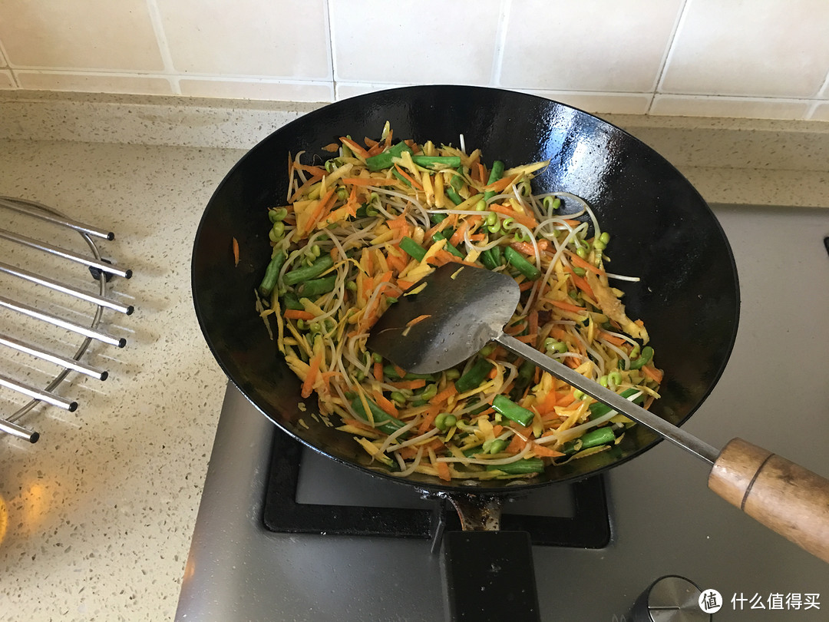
The wok rim seen at (460,487) and the stir-fried vegetables seen at (405,240) differ in depth, and the closer of them is the wok rim.
Of the green bean piece seen at (519,467) and the shredded carrot seen at (371,182), the one farther from the camera is the shredded carrot.
The point at (698,170) lies at roughly seventy-four centimetres from the camera.
The camera sees the black stove grate seen at (422,520) at a depth of fifty-one centimetres.
The depth of the point at (183,362) is fifty-nine centimetres.
Along the camera's viewing axis, the point at (222,448) is fifty-four centimetres out.
Measured from the camera, the point at (113,414) is fifty-six centimetres away.
